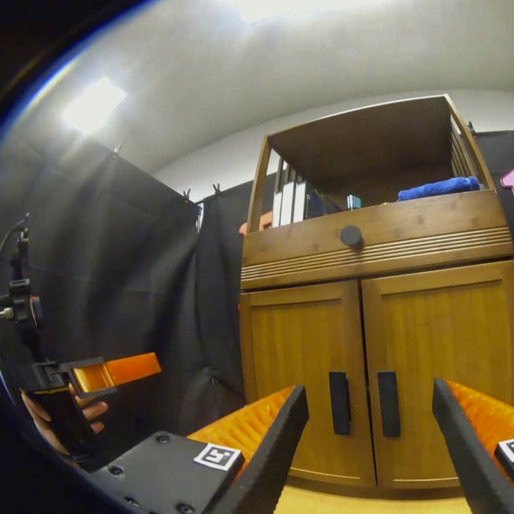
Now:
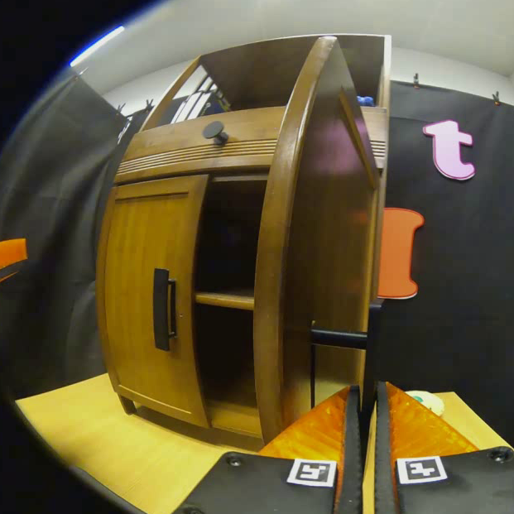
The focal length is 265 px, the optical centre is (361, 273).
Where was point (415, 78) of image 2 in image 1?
[470, 127]
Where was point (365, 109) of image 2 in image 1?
[478, 194]
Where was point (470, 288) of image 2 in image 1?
out of view
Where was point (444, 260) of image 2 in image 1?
out of view
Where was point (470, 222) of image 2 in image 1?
out of view
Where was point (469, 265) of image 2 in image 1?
out of view
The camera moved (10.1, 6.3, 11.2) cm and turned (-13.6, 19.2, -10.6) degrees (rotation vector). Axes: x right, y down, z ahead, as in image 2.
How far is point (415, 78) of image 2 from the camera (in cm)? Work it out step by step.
In image 1: (470, 127)
Lens distortion: too large to triangulate
Depth ≈ 88.3 cm
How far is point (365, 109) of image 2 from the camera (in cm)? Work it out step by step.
In image 1: (478, 194)
Lens distortion: too large to triangulate
Depth ≈ 37.3 cm
